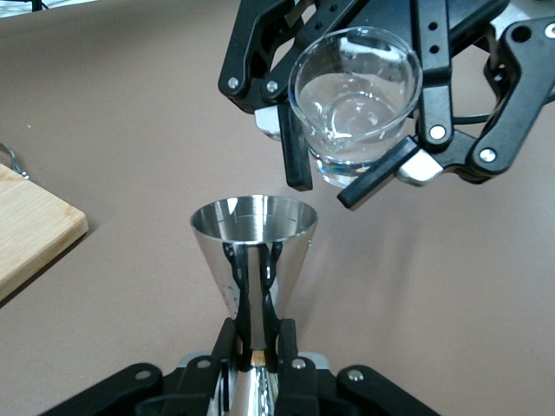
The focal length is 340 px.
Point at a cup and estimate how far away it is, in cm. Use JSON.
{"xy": [355, 81], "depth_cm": 14.9}
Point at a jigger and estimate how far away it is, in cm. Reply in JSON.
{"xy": [257, 227], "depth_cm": 13.8}
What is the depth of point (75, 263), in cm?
23.7
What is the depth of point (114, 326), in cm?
21.8
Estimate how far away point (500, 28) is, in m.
0.144
